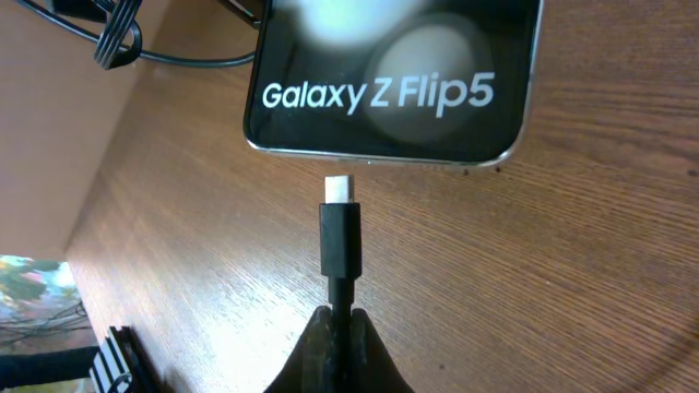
1. Point to a connector, then give the depth in meters.
(340, 236), 0.085 m
2. What's the distance to the point at (614, 218) from the camera position, in meters?
It's 0.164 m away.
3. Estimate the camera's range to the point at (241, 338). Report lengths in meters.
Close to 0.295 m.
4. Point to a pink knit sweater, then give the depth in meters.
I can't find the pink knit sweater in this picture.
